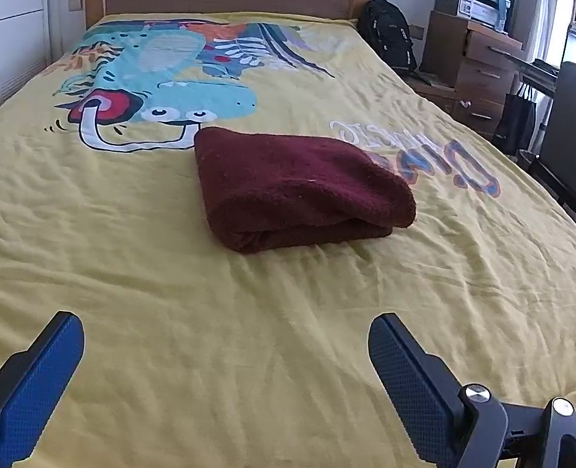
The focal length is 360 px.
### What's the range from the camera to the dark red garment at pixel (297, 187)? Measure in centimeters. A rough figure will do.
I'd estimate 42 cm.

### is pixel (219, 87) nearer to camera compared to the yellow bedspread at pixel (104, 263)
nope

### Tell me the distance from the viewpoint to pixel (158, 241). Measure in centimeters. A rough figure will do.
It's roughly 42 cm from the lens.

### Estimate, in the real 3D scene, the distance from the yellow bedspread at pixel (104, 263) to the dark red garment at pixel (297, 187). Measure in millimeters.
242 mm

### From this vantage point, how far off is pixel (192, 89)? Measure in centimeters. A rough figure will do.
86 cm.

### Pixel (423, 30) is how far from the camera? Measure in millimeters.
1912 mm, roughly.

